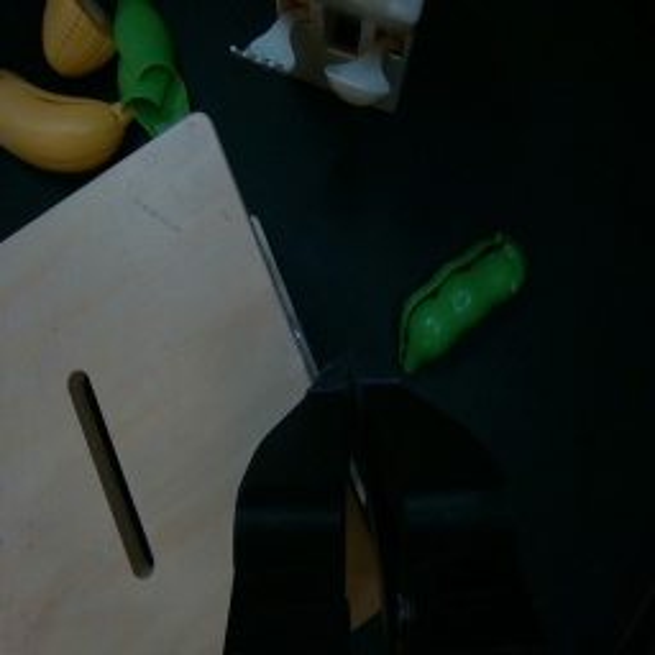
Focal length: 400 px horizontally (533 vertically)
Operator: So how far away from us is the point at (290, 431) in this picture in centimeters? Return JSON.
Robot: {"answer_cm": 9.4}
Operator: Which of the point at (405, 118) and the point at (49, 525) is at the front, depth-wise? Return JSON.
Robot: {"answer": "point at (49, 525)"}
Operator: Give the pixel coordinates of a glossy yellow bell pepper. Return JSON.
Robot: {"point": null}
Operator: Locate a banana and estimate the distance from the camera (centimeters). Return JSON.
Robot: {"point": [57, 116], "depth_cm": 22.3}
